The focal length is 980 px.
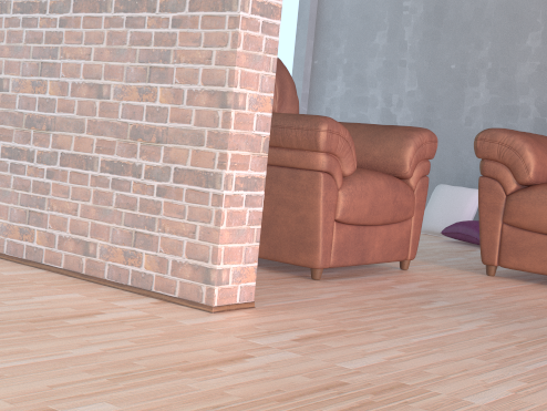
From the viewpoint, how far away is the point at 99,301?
114 inches

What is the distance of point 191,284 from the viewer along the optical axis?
9.72 feet

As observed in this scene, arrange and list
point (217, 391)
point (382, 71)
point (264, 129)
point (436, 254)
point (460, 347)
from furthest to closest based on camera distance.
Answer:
point (382, 71)
point (436, 254)
point (264, 129)
point (460, 347)
point (217, 391)

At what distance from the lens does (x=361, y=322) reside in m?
3.02

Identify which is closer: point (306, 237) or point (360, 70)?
point (306, 237)

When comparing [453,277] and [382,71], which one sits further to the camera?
[382,71]

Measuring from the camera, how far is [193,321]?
9.04ft

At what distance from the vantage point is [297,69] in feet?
23.1

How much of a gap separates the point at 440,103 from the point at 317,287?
3.18m

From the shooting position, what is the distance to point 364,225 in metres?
4.01

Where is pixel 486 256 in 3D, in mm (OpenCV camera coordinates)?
(930, 222, 4465)

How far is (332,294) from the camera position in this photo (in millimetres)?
3511

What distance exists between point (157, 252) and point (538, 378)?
1.16 metres

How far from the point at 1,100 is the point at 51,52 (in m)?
0.31

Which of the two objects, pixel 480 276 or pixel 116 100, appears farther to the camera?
pixel 480 276

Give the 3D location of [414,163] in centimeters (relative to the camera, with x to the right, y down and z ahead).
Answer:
(59, -18, 424)

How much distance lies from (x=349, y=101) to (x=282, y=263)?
2.92 m

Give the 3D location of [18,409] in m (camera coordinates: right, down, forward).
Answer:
(-0.47, 0.38, 1.78)

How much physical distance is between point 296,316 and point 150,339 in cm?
66

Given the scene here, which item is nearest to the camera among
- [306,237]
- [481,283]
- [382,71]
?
[306,237]

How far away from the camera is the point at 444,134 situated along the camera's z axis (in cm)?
650

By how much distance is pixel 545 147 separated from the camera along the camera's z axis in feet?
14.9

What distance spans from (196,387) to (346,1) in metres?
5.21
